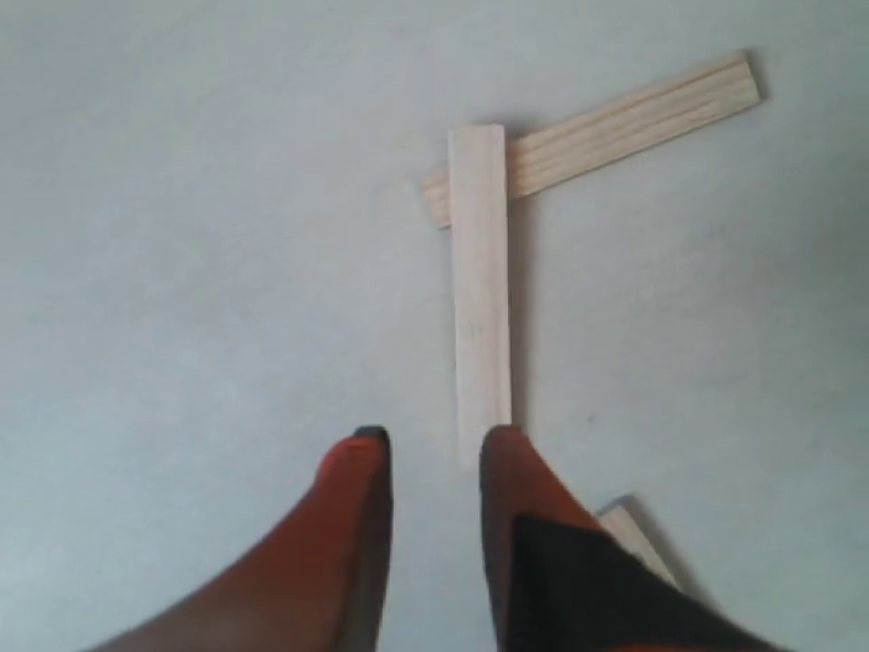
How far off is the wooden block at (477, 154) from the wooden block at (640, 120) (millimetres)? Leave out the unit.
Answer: 52
